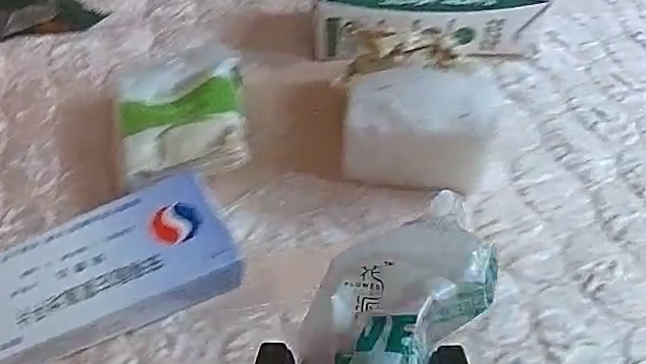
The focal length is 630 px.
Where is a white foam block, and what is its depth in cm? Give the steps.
Pixel: (416, 126)
Opposite edges: (344, 120), (496, 134)
Size in pixels = √((496 − 344)² + (134 − 120)²) = 153 px
Physical size ≈ 5.6 cm
Depth = focal length × physical size ÷ size in pixels = 630 × 5.6 ÷ 153 = 23.1 cm
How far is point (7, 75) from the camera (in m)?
0.295
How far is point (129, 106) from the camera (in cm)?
25.5
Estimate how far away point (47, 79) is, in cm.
29.4
